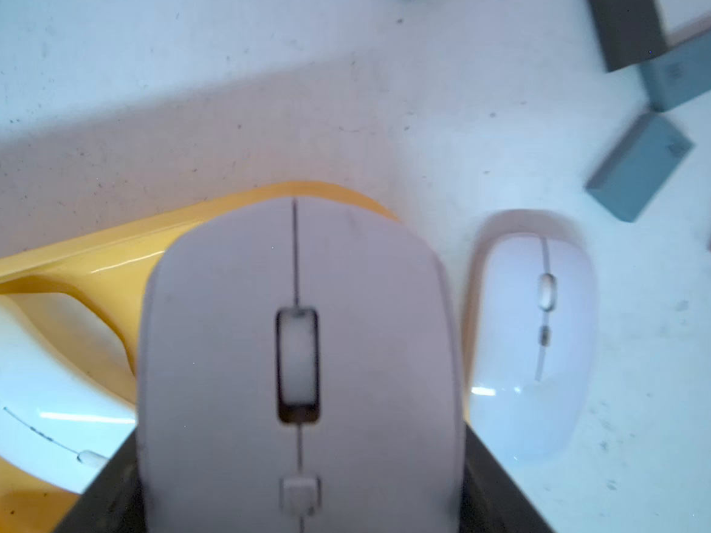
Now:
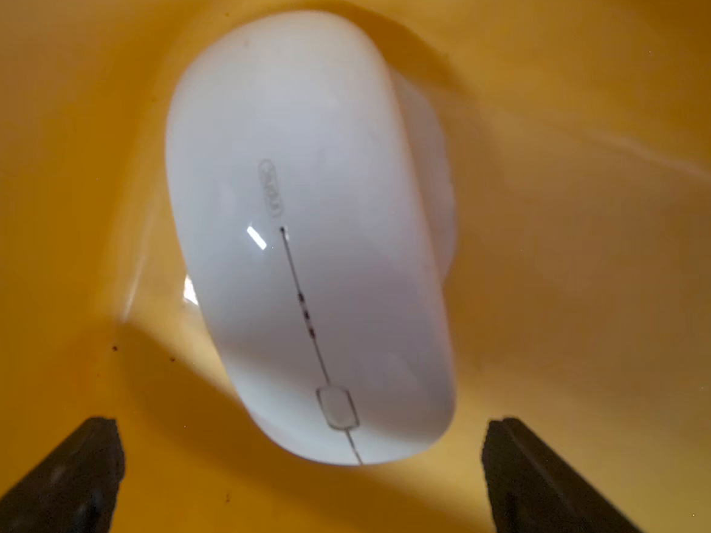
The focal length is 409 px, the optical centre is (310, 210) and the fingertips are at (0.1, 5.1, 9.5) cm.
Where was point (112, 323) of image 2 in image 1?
out of view
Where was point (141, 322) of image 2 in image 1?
[14, 488]
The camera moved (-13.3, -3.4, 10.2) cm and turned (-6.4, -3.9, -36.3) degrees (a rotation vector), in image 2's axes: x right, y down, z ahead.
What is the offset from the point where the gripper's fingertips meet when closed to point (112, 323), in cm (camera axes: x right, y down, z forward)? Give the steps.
Same point in image 1: out of view, so can't triangulate
Depth by eye ~ 13.8 cm
Right of the camera ~ -6.7 cm
Down from the camera ~ 3.6 cm
Offset = (right, down, depth) - fingertips = (-6.7, 3.6, 13.8) - (0.1, 5.1, 9.5) = (-6.8, -1.5, 4.3) cm
Between the fingers? no
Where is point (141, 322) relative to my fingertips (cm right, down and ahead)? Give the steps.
Same point in image 1: (14, 488)
Lens distortion: small, but non-square pixels can throw off triangulation
Depth by eye ~ 13.8 cm
Right of the camera ~ -5.7 cm
Down from the camera ~ 3.5 cm
Offset = (right, down, depth) - fingertips = (-5.7, 3.5, 13.8) - (0.1, 5.1, 9.5) = (-5.8, -1.6, 4.3) cm
Between the fingers? no
